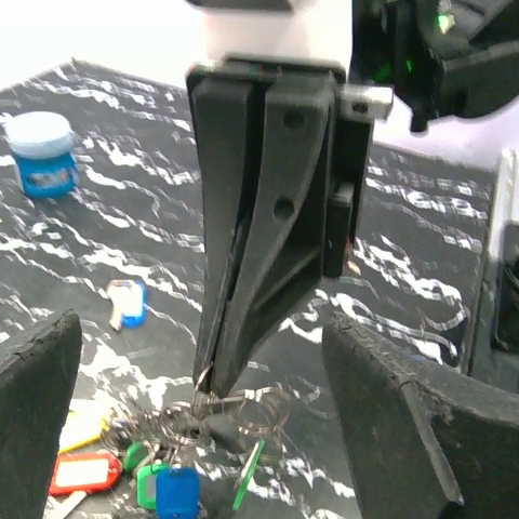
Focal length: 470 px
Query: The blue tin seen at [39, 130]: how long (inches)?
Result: It comes to about 3.7 in.
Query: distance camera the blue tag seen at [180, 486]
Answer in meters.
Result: Close to 0.250 m.
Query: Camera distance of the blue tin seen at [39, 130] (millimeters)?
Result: Looks like 478 mm.
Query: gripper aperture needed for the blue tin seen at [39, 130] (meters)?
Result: It's about 0.061 m across.
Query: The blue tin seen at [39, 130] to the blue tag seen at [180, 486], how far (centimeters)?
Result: ~37.8 cm
